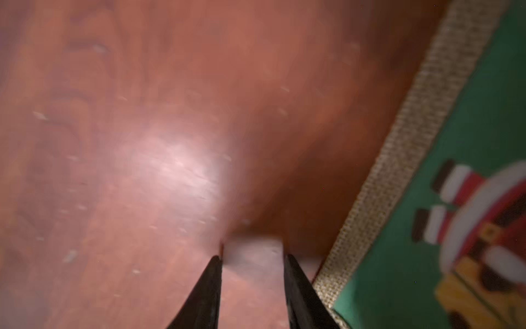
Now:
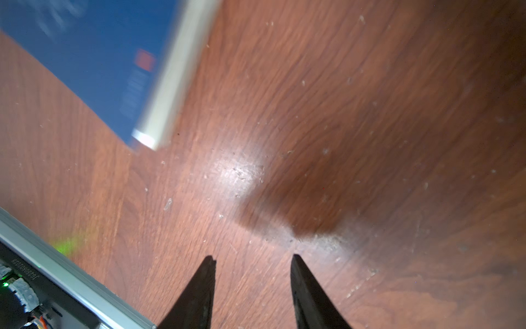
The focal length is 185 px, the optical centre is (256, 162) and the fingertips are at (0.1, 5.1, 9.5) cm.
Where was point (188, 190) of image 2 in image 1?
[98, 244]
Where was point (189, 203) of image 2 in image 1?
[99, 257]
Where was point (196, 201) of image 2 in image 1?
[108, 255]
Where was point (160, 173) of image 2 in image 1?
[59, 223]
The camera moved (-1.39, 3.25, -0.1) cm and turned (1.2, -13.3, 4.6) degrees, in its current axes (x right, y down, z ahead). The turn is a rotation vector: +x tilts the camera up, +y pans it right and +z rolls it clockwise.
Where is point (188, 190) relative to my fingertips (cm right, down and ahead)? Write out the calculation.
In image 1: (98, 244)
Lens distortion: small
With the camera's turn undone = (98, 244) rotated by (-1.2, 13.3, -4.6) degrees = (166, 246)
Shift in y = 246 - 190 = 56 px
Pixels from centre = 246 - 162 = 84 px
Depth = (focal length · move down - pixels from centre · move ahead) / shift = (185 · 3.25 - 84 · (-0.1)) / 56 = (601.25 - (-8.4)) / 56 = 609.65 / 56 = 10.9 cm
Right of the camera = (x - centre x) · depth / focal length = (188 - 256) · 10.9 / 185 = -4.0 cm
Down from the camera = (y - centre y) · depth / focal length = (190 - 162) · 10.9 / 185 = 1.6 cm
Offset = (right, down, depth) - fingertips = (-4.0, 1.6, 10.9) - (0.1, 5.1, 9.5) = (-4.1, -3.5, 1.4) cm
Between the fingers? no
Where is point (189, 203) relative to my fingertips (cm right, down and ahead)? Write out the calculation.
In image 1: (99, 257)
Lens distortion: small
With the camera's turn undone = (99, 257) rotated by (-1.2, 13.3, -4.6) degrees = (167, 257)
Shift in y = 257 - 203 = 54 px
Pixels from centre = 257 - 162 = 95 px
Depth = (focal length · move down - pixels from centre · move ahead) / shift = (185 · 3.25 - 95 · (-0.1)) / 54 = (601.25 - (-9.5)) / 54 = 610.75 / 54 = 11.3 cm
Right of the camera ≈ -4.1 cm
Down from the camera ≈ 2.3 cm
Offset = (right, down, depth) - fingertips = (-4.1, 2.3, 11.3) - (0.1, 5.1, 9.5) = (-4.2, -2.8, 1.8) cm
Between the fingers? no
